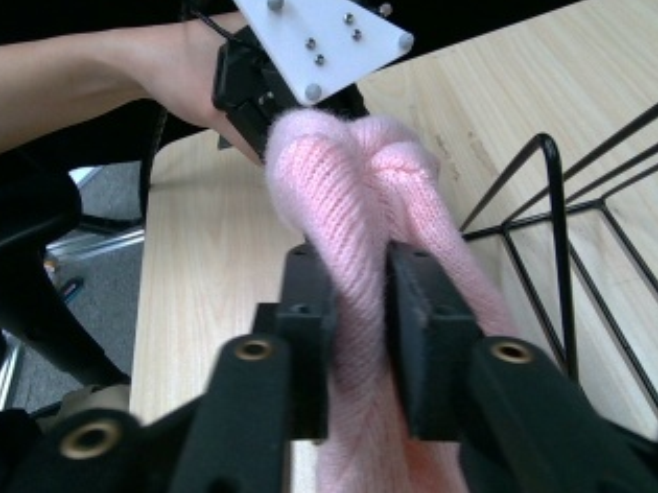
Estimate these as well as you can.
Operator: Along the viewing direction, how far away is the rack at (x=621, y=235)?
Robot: Around 0.283 m
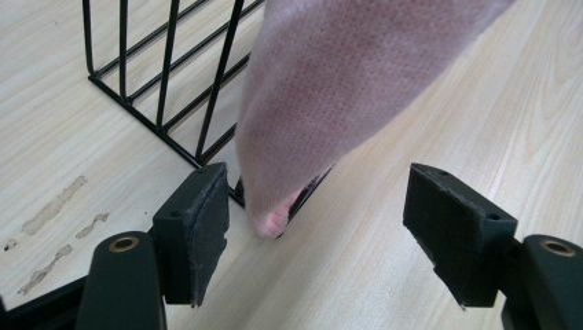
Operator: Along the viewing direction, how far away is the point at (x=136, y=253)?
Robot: Around 0.062 m
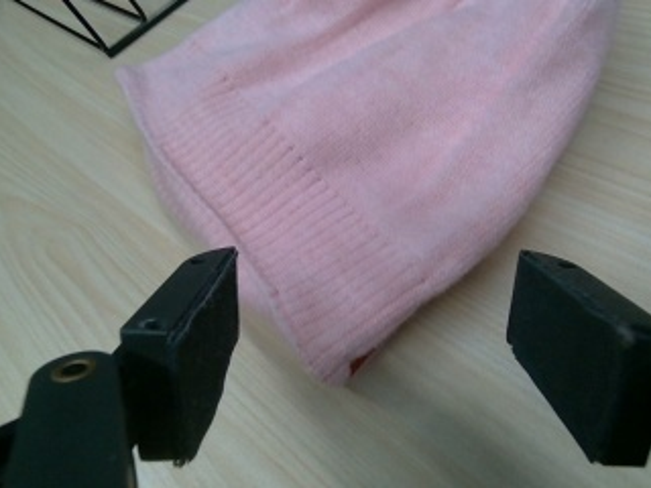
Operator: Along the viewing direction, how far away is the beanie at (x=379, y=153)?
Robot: Around 0.168 m
